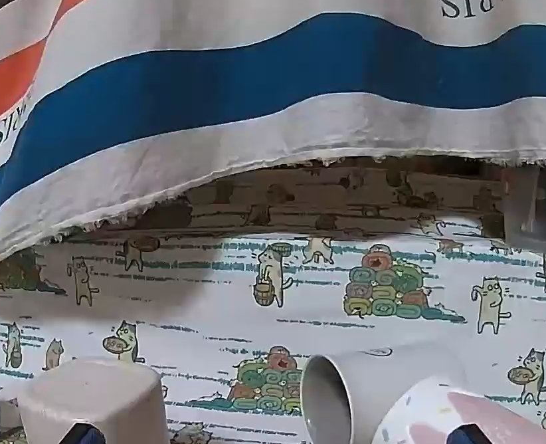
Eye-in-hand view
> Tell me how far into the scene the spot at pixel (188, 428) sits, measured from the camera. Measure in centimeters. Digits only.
30.2
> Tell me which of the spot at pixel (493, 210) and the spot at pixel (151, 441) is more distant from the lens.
spot at pixel (493, 210)
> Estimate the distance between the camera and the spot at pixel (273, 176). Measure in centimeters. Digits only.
51.1
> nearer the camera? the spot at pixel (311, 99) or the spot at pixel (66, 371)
spot at pixel (66, 371)
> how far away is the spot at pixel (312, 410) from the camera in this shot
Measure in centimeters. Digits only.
29.7
